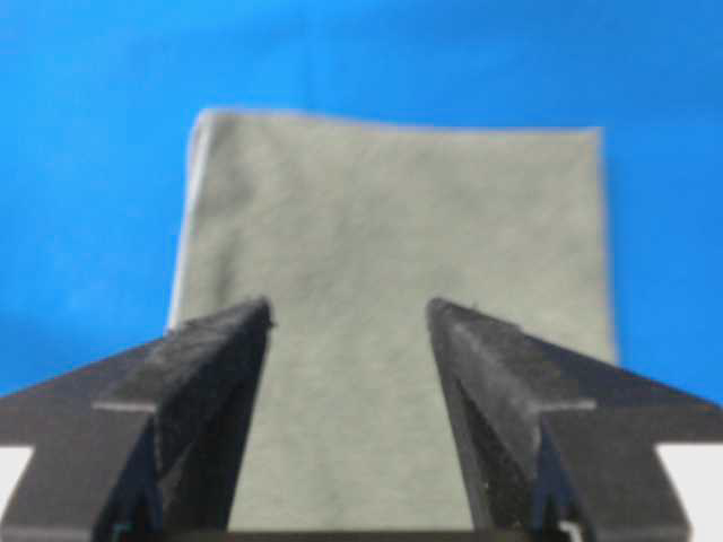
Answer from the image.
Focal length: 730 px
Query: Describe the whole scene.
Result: A greyish-green cloth is spread out on a bright blue surface. Two dark gripper fingers come in from the lower left and lower right, in front of the cloth. Nothing else is lying on the surface in view.
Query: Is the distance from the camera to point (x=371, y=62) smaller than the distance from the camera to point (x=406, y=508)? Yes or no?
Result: no
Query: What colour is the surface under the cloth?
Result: The surface is blue.
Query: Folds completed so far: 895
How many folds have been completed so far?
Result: 895 folds
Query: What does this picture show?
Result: A piece of cloth lies flat on a plain surface, with the two dark fingers of a gripper reaching in from the bottom of the view.
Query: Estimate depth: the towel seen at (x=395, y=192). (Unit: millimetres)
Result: 429
